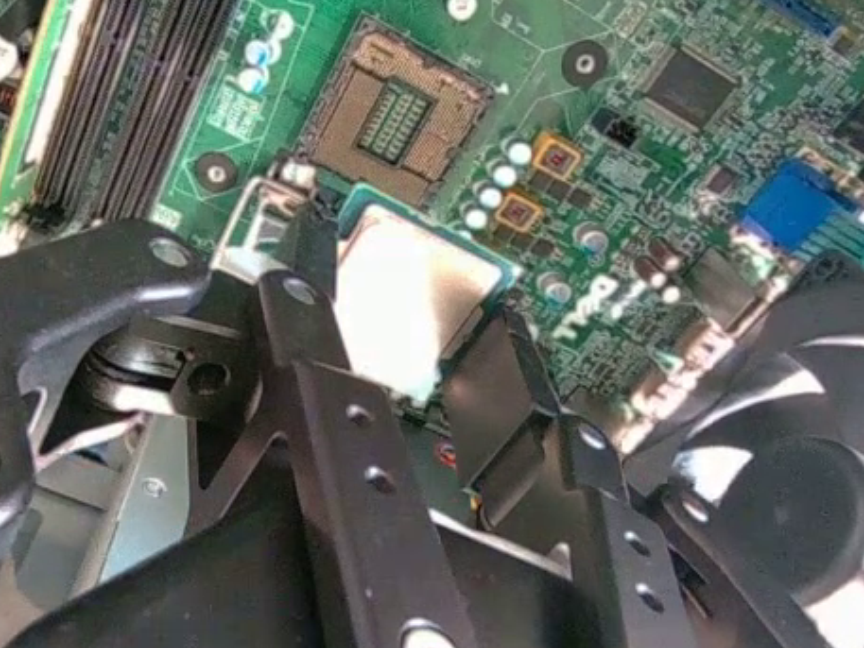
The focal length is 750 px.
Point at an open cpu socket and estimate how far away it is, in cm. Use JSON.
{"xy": [399, 119], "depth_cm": 20.7}
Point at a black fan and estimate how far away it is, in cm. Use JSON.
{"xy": [804, 480], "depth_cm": 15.3}
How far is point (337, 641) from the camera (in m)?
0.06
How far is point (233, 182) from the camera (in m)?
0.22
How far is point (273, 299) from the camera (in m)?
0.11
